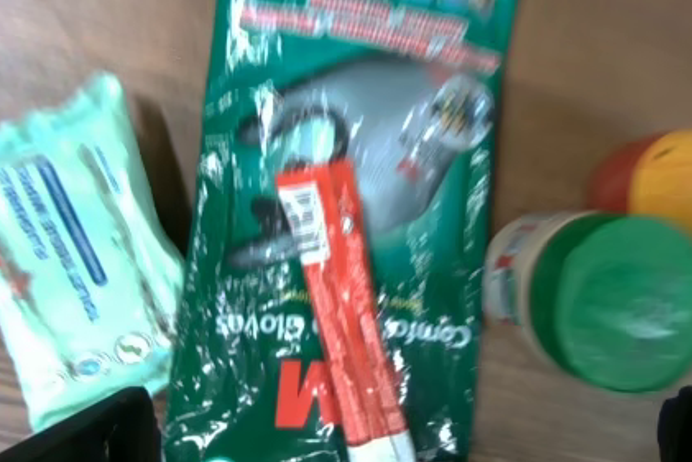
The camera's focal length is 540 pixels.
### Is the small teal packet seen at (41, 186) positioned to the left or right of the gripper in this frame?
Left, as far as I can tell.

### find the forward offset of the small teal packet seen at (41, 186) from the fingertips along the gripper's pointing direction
The small teal packet seen at (41, 186) is 10.5 centimeters ahead.

